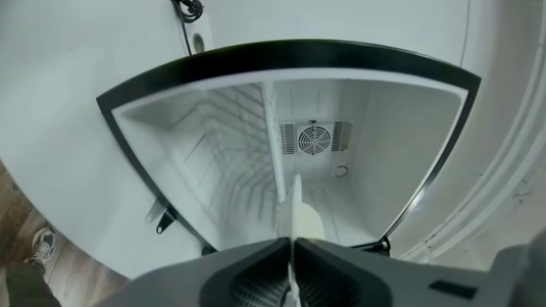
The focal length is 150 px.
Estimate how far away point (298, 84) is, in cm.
30.1
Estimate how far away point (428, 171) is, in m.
0.193
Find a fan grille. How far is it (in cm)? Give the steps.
Pixel: (315, 139)
Edge pixels: (303, 151), (325, 129)
Apparent size = √((325 − 303)² + (151 − 129)²) = 31 px
Actual size ≈ 7.8 cm
Depth = focal length × actual size ÷ apparent size = 150 × 7.8 ÷ 31 = 37.7 cm
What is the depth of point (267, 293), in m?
0.079
